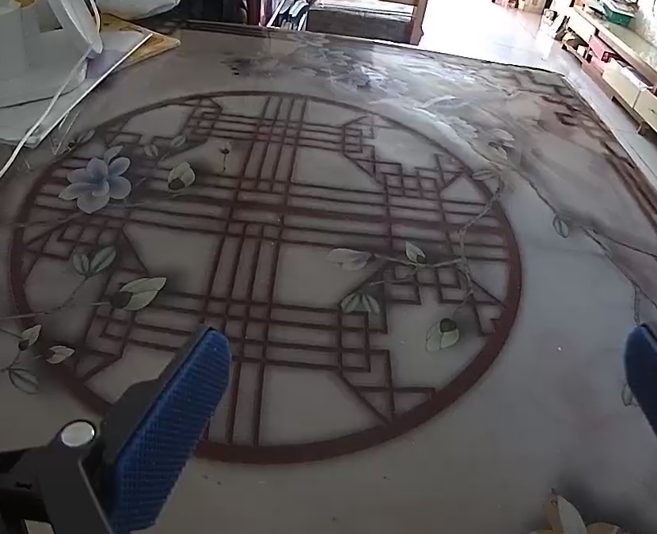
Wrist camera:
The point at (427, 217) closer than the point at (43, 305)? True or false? False
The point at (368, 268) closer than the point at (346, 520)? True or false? False
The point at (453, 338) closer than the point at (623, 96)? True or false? True
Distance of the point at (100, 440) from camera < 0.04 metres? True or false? False
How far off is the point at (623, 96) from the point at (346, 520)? About 3.200 metres.
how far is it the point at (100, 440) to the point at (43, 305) Around 0.276 metres, point to point.
